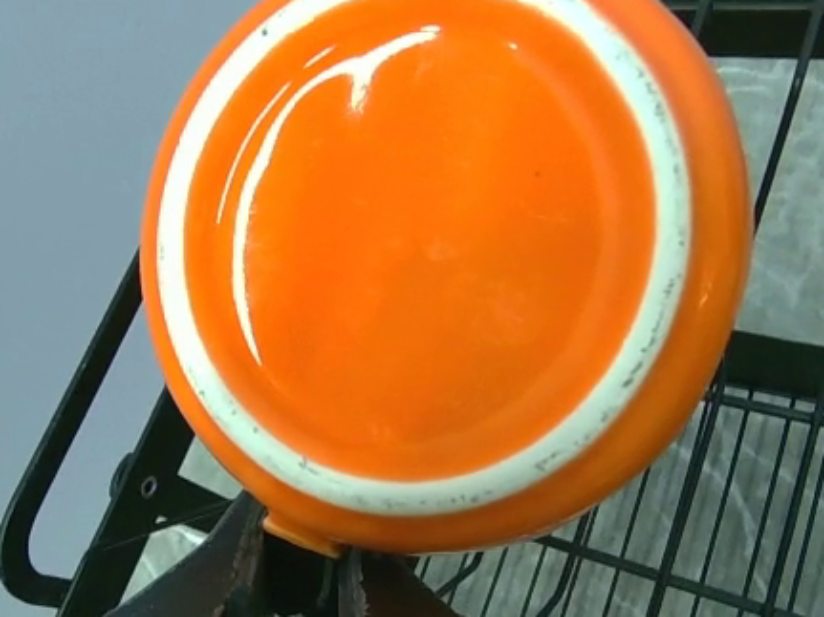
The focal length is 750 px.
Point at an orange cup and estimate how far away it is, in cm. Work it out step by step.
Pixel: (448, 232)
Opposite edges: (140, 254), (748, 254)
Span in pixels = 748 − 140 = 608 px
Real span ≈ 8.0 cm
Depth = focal length × real span ÷ span in pixels = 750 × 8.0 ÷ 608 = 9.9 cm
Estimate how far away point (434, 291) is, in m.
0.097
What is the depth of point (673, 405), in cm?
9.1
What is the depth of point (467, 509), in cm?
9.5
